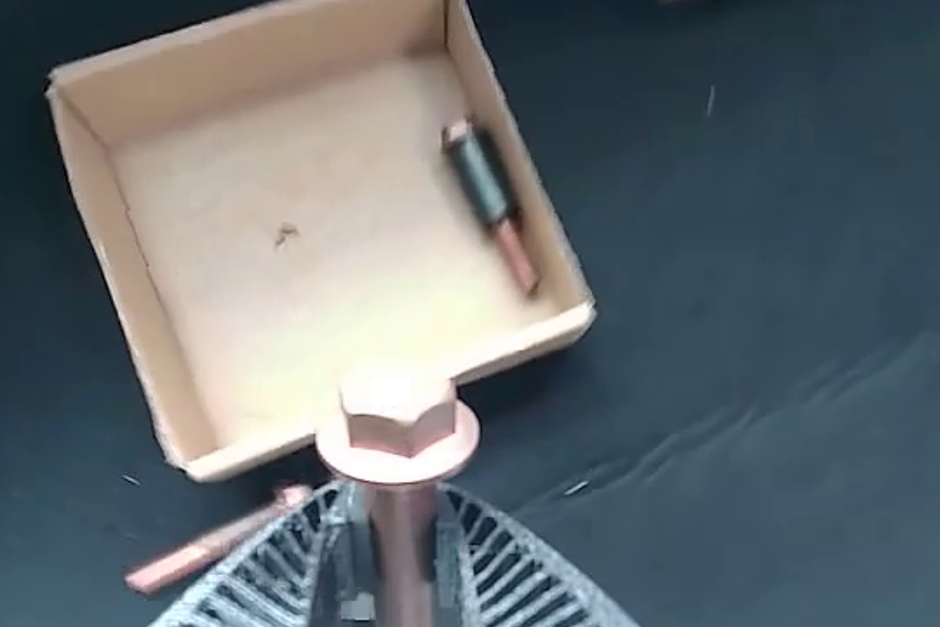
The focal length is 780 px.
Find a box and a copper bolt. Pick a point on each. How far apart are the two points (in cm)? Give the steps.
Box: pixel (107, 216), depth ≈ 31.2 cm
Copper bolt: pixel (392, 580), depth ≈ 12.5 cm
Gap in the image plane ≈ 16.8 cm
Depth gap = 31.2 - 12.5 = 18.7 cm
Straight-line distance = √(gap in the image plane² + depth gap²) = √(16.8² + 18.7²) = 25.1 cm
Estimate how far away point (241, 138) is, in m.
0.347
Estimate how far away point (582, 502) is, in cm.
32.2
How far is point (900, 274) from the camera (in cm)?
34.1
